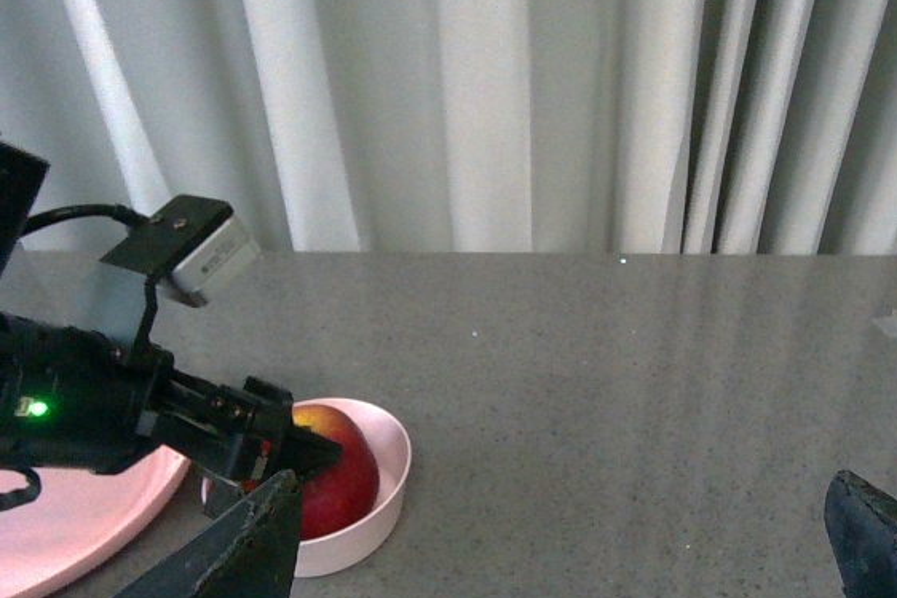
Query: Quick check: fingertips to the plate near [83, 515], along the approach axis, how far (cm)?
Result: 20.9 centimeters
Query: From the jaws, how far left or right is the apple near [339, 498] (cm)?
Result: left: 10.3 centimeters
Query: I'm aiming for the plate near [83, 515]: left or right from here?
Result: left
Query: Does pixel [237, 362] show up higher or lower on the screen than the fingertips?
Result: higher
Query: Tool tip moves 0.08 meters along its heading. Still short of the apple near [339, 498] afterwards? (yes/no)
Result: yes
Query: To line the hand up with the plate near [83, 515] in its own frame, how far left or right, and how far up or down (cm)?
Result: left: 27.4 centimeters and down: 21.7 centimeters
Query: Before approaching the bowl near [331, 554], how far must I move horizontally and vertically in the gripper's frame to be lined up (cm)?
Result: left: 10.4 centimeters and down: 19.5 centimeters
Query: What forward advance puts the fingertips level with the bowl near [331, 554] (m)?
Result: 0.161 meters
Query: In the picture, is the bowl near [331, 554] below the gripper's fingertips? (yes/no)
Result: yes
